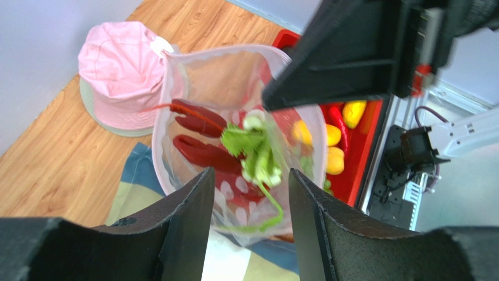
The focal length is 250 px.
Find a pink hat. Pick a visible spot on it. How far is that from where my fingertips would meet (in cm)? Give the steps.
Where the fingertips would meet: at (251, 175), depth ~ 14.9 cm
Pink hat: at (122, 68), depth ~ 50.0 cm
Ahead = object depth - fingertip depth = 50.0 - 14.9 = 35.1 cm
Right of the fingertips ~ -26.0 cm
Down from the fingertips ~ -16.6 cm
Straight-line distance = sqrt(ahead**2 + right**2 + down**2) = sqrt(35.1**2 + (-26.0)**2 + (-16.6)**2) = 46.7 cm
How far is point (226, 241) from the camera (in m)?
0.408
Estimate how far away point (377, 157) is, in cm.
61.4
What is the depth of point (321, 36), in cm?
14.5
